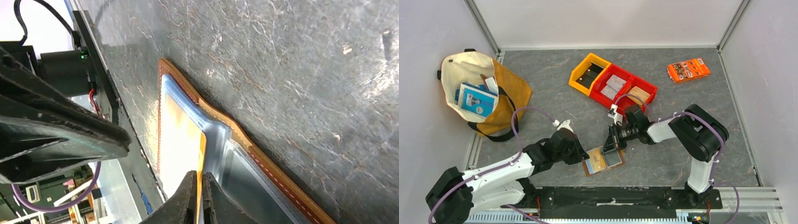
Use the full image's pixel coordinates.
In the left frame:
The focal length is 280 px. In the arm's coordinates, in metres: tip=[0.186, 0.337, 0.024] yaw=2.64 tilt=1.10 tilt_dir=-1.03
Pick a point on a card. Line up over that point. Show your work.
Card: pixel (181, 132)
Spot straight below the gripper: (222, 169)
Offset right in the image ≈ -0.029 m
Offset up in the image ≈ 0.014 m
Image right, in the arm's axes = (cos(yaw), sin(yaw)) = (cos(2.64), sin(2.64)) = (-0.877, 0.481)
Image up, in the arm's axes = (-sin(yaw), cos(yaw)) = (-0.481, -0.877)
Move = offset right · image right + offset up · image up = -0.029 · (-0.877, 0.481) + 0.014 · (-0.481, -0.877) = (0.019, -0.026) m
Goal = tip + move = (0.186, 0.337) + (0.019, -0.026) = (0.205, 0.311) m
Distance to move = √(0.019² + (-0.026)²) = 0.032 m
Lined up before the move (within 0.02 m)? 0.032 ≥ 0.02, so no
